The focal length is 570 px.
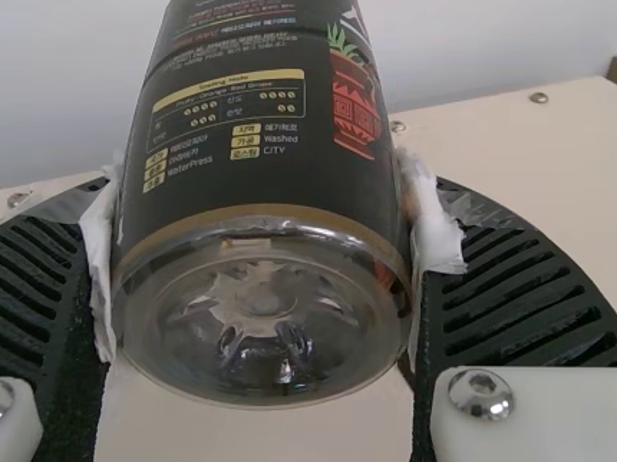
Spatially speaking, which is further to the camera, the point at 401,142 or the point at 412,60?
the point at 412,60

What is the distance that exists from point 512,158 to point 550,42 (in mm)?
197

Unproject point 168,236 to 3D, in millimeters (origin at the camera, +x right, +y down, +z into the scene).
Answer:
(-22, 1, 90)

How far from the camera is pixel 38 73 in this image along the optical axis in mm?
368

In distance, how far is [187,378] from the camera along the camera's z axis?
0.361ft

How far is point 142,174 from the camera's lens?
103mm

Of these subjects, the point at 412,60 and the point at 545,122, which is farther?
the point at 412,60

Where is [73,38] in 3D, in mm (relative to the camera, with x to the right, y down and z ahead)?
(-156, -128, 364)

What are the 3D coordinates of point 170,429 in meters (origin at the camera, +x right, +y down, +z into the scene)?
(-0.056, 0.080, 0.232)

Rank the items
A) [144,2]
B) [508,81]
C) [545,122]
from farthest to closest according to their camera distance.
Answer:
[508,81], [545,122], [144,2]

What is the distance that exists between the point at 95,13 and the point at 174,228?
32.7 centimetres

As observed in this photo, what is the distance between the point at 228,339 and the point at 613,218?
30.8 centimetres

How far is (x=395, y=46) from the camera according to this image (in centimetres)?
45.7

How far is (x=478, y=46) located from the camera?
1.596 feet

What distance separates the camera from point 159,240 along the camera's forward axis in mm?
91

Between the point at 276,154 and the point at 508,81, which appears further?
the point at 508,81

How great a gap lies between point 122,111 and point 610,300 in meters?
0.34

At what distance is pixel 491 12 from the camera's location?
0.47m

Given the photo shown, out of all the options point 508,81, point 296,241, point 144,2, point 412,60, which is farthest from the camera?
point 508,81

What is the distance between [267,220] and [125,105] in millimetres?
352

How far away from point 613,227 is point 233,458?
25.4cm

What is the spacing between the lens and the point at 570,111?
440 mm

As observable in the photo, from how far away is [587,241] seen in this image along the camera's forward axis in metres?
0.32
